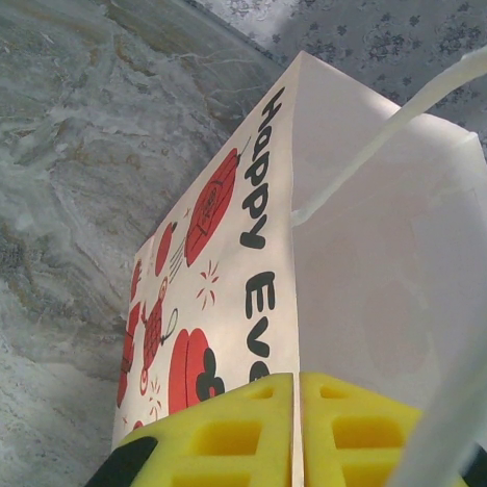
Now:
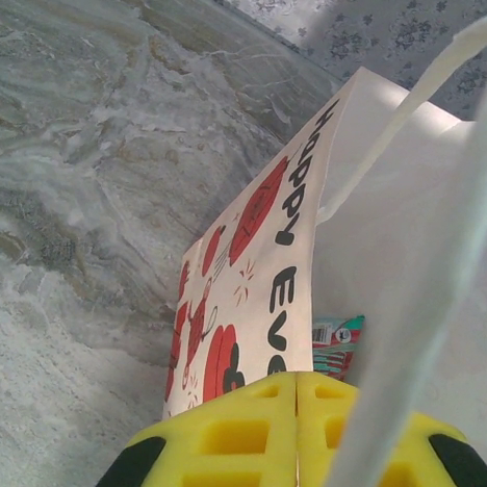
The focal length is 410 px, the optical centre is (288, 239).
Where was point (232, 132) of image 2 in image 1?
[199, 138]
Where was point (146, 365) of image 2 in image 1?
[95, 380]
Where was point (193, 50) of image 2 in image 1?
[161, 52]
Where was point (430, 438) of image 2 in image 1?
on the gripper
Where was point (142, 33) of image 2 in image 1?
[107, 32]
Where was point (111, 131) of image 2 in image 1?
[69, 132]
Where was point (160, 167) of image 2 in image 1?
[120, 171]
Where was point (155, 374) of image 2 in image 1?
[105, 389]
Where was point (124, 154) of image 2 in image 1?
[81, 157]
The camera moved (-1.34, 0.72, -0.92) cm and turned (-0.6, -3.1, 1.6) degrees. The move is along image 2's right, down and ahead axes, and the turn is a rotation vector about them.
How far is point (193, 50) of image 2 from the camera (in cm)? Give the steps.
Same point in image 1: (161, 52)
Lens distortion: small
Without the rotation = (161, 52) rotated by (0.6, 3.1, -1.6) degrees = (179, 53)
Parallax in x = 179 − 193 = -14 px
Pixels from centre = 179 − 288 = -109 px
Depth = (focal length × move right − pixels from centre × move ahead) / parallax = (410 × (-1.34) − (-109) × (-0.92)) / (-14) = (-549.4 − 100.28) / (-14) = -649.68 / (-14) = 46.4 cm
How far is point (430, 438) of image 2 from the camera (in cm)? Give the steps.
Same point in image 1: it moves with the camera, so can't triangulate
Estimated depth ≈ 6.1 cm
